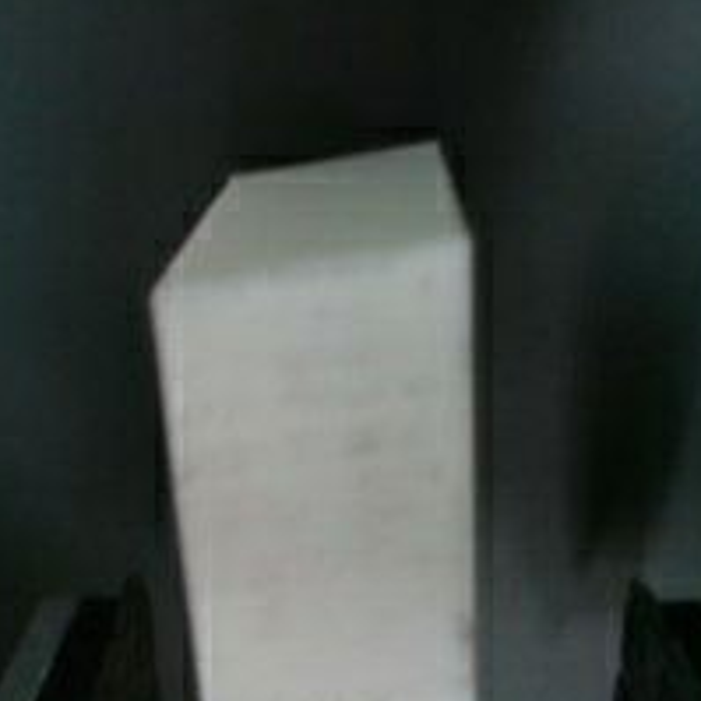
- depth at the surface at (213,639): 6.4 centimetres
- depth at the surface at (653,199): 8.2 centimetres
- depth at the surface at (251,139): 8.2 centimetres
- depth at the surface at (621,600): 9.6 centimetres
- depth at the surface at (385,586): 6.2 centimetres
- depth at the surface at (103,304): 8.9 centimetres
